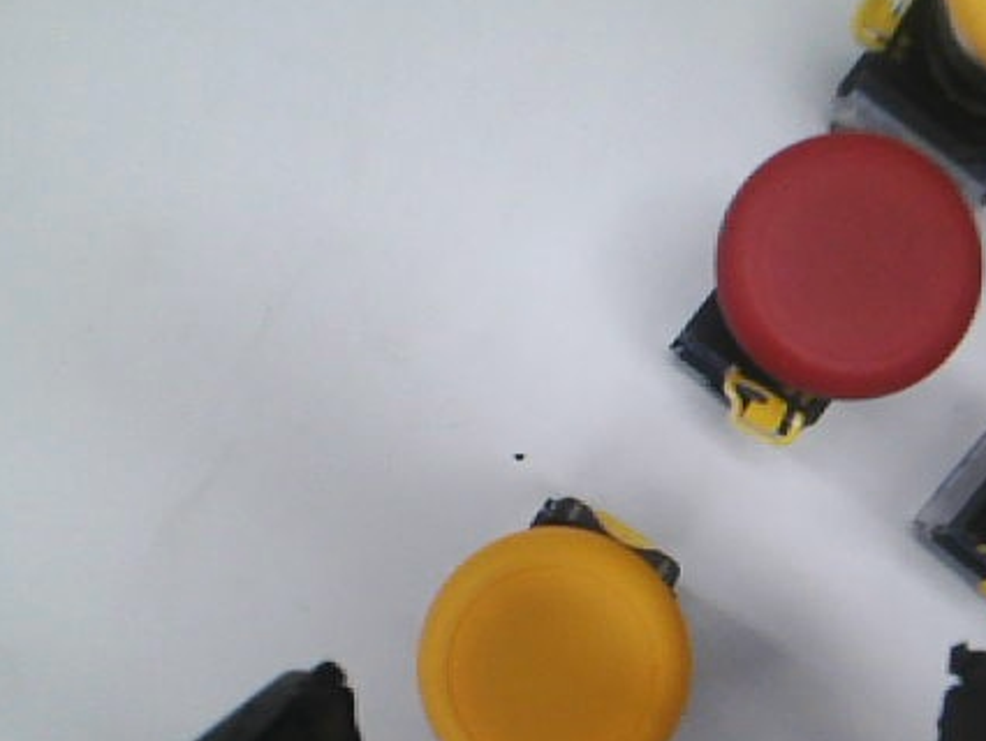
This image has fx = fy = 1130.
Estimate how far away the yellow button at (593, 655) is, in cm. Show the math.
Physical size ~ 3.7 cm
Endpoints: (425, 697), (686, 632)
Size in the image = sqrt((686 - 425)**2 + (697 - 632)**2) = 269 px
Depth = focal length * physical size / size in the image = 1130 * 3.7 / 269 = 15.5 cm
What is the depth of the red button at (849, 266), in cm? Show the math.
Physical size ~ 3.7 cm
Endpoints: (849, 135), (849, 397)
Size in the image = 397 - 135 = 262 px
Depth = focal length * physical size / size in the image = 1130 * 3.7 / 262 = 16.0 cm
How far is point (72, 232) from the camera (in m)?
0.229
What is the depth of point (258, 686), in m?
0.229
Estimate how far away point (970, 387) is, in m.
0.237
